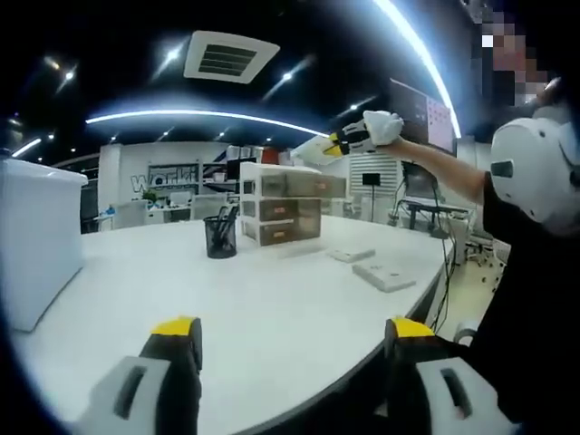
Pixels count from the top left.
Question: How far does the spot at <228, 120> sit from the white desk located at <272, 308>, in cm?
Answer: 478.3cm

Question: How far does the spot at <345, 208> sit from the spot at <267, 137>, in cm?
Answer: 310.0cm

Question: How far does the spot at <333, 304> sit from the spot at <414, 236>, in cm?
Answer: 66.7cm

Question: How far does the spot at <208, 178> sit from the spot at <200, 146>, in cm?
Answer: 105.2cm

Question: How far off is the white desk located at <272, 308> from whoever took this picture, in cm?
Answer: 25.4cm

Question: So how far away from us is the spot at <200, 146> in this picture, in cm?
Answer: 468.9cm

